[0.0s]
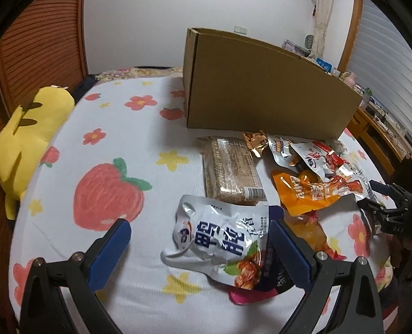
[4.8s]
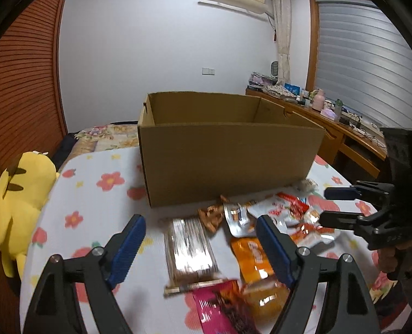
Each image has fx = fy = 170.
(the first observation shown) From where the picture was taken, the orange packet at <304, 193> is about 15.4 centimeters away.
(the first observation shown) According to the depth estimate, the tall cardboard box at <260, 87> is 17.5 centimeters from the camera.
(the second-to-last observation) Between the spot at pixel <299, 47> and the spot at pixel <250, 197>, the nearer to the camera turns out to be the spot at pixel <250, 197>.
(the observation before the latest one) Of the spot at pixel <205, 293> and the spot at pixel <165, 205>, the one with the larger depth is the spot at pixel <165, 205>.
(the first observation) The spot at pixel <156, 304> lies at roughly 8.4 centimeters from the camera.
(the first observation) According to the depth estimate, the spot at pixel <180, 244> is 11.2 centimeters from the camera.
